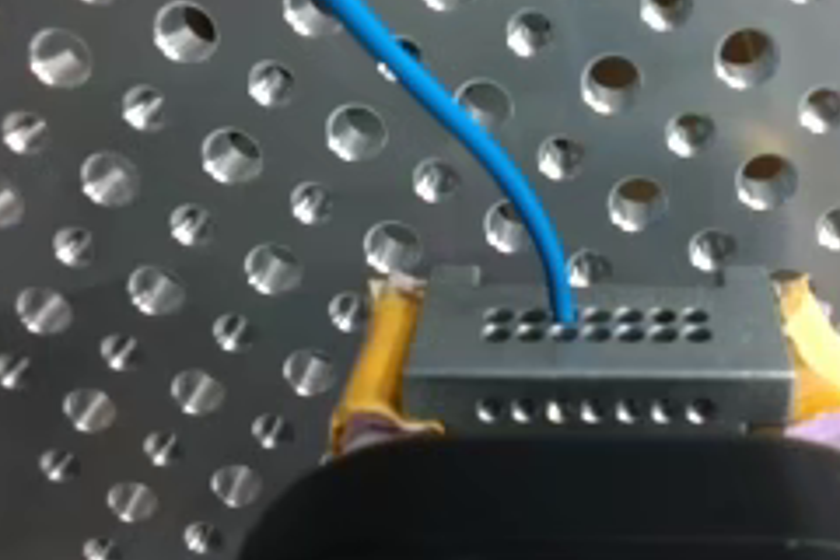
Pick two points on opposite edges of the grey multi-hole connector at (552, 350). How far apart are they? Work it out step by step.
True size ≈ 3.9 cm
Opposite edges: (411, 350), (785, 350)
Size in the image = 785 - 411 = 374 px
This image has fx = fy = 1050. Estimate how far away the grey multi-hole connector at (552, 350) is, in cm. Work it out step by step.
Distance from the camera = focal length × true size / size in the image = 1050 × 3.9 / 374 = 10.9 cm
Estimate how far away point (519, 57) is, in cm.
15.6
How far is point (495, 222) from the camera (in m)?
0.167
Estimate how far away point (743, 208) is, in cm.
16.4
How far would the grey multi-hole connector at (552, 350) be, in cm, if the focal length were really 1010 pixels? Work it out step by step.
Distance from the camera = focal length × true size / size in the image = 1010 × 3.9 / 374 = 10.5 cm
